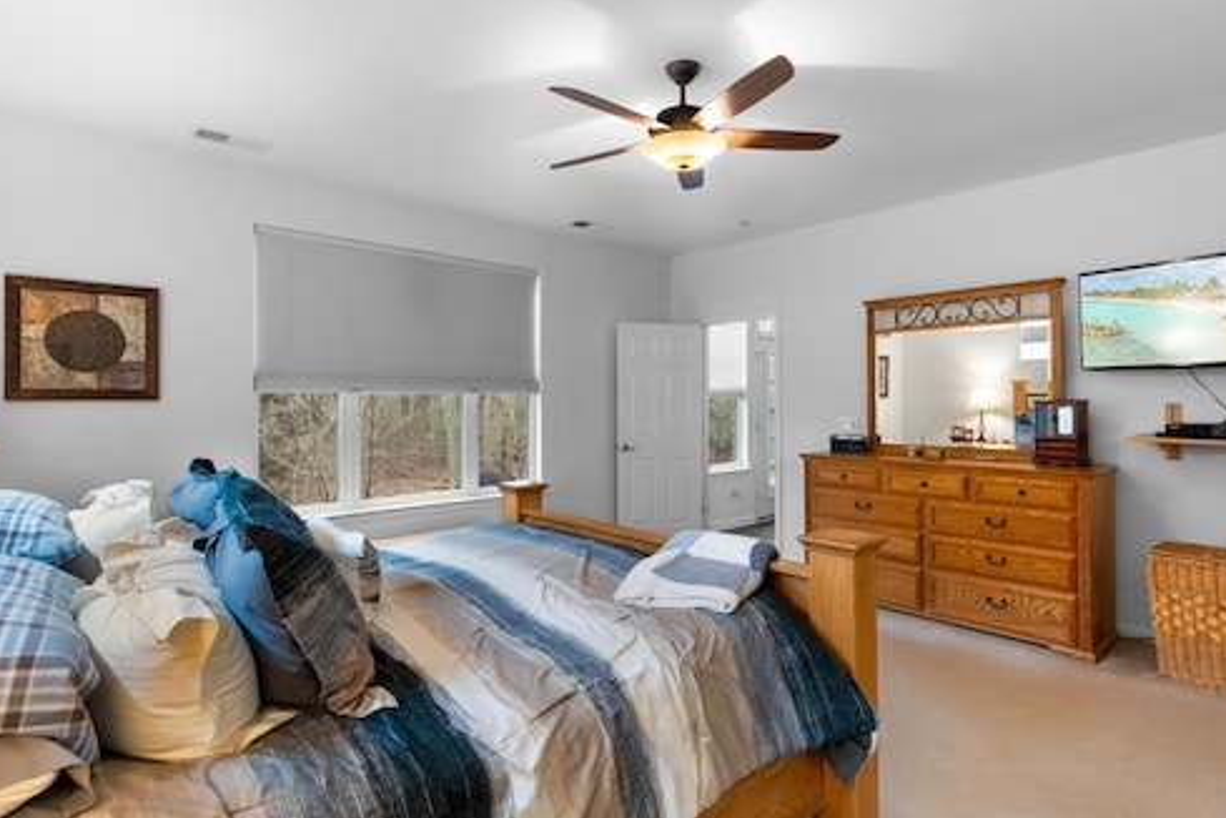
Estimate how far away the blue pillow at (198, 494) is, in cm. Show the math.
Opposite edges: (213, 461), (184, 521)
Physical size ≈ 18.8 cm
Size in pixels = √((213 − 184)² + (521 − 461)²) = 67 px
Focal length ≈ 690 px
Distance from the camera = focal length × physical size / size in pixels = 690 × 18.8 / 67 = 193.6 cm
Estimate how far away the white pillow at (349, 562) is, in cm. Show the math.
Opposite edges: (316, 516), (377, 604)
Physical size ≈ 28.9 cm
Size in pixels = √((377 − 316)² + (604 − 516)²) = 107 px
Distance from the camera = focal length × physical size / size in pixels = 690 × 28.9 / 107 = 186.4 cm
